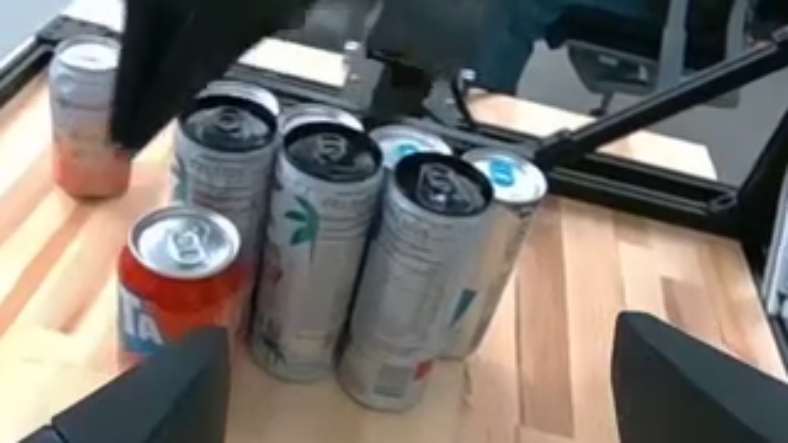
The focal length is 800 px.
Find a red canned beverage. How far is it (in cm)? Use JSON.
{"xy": [180, 274], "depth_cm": 38.1}
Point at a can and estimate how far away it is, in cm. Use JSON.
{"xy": [437, 193], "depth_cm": 41.6}
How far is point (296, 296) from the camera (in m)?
0.45
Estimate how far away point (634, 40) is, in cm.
194.0
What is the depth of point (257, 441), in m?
0.46
